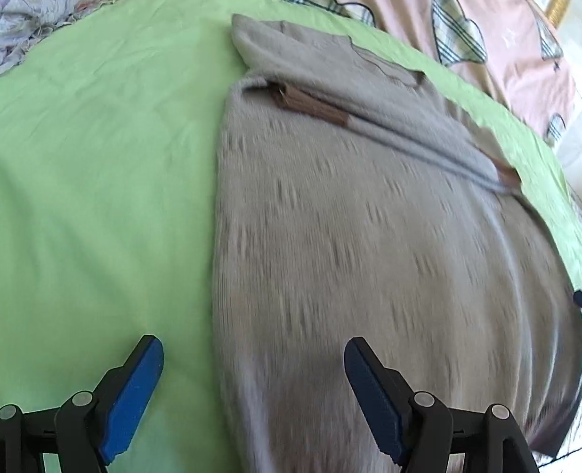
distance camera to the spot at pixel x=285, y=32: 32.5 centimetres.
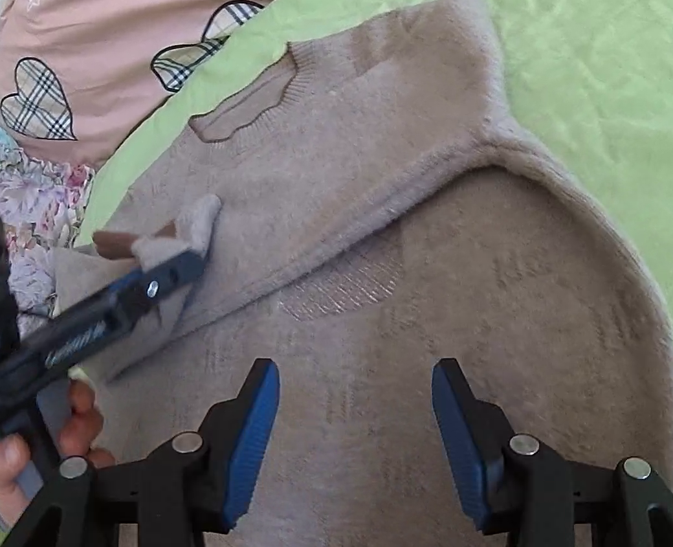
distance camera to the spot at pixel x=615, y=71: 14.3 centimetres.
